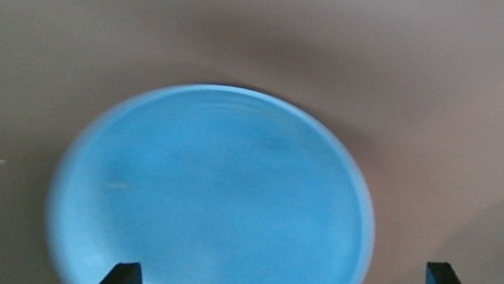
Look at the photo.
Relative to my gripper, is the blue plate at 214,185 on the left or the right? -> left
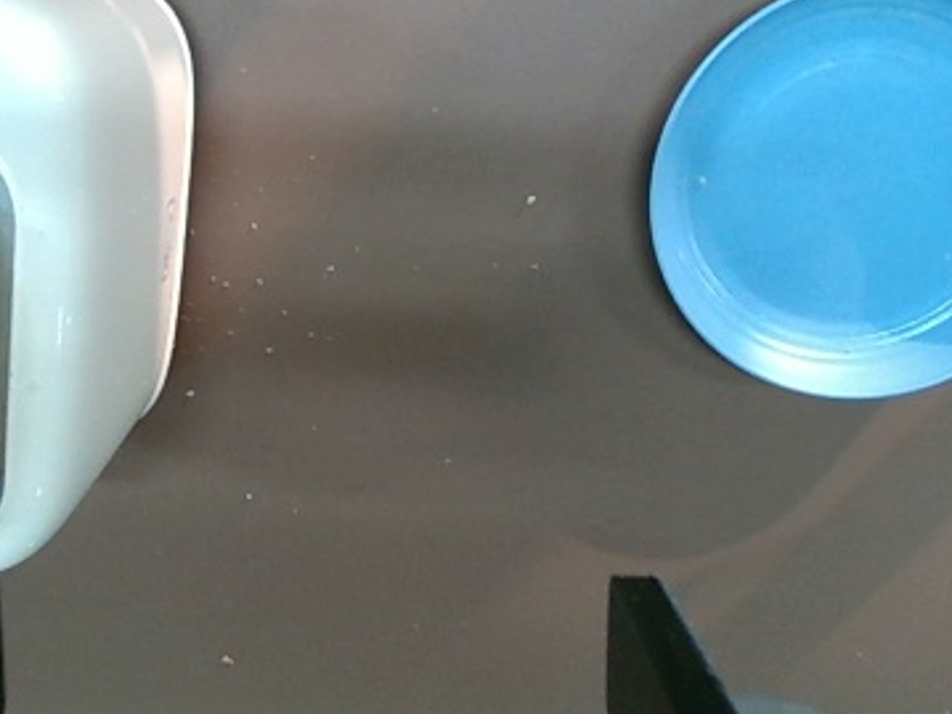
Relative to my gripper, is the toaster at 27,62 on the left or the right? -> left
